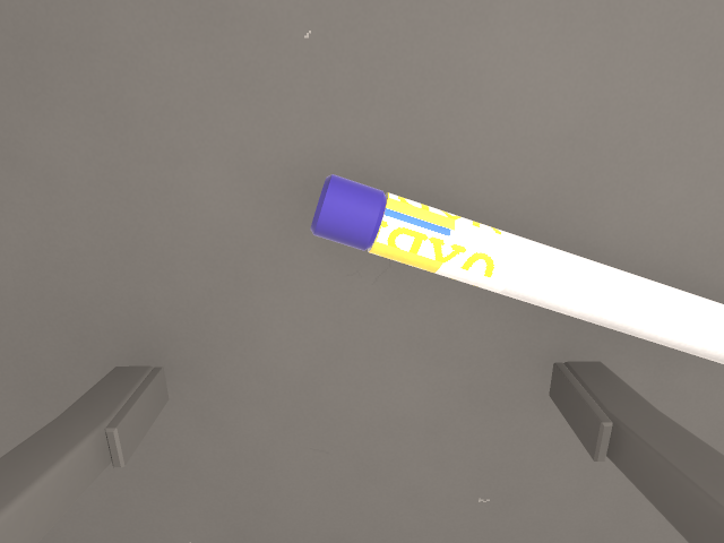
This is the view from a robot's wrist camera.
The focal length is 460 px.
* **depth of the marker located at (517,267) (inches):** 3.7
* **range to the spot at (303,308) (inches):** 4.3
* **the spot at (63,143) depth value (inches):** 3.8
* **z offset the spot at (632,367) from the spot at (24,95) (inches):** 0.9
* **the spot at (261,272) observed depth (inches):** 4.2
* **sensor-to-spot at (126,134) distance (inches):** 3.8
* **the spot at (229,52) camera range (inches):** 3.6
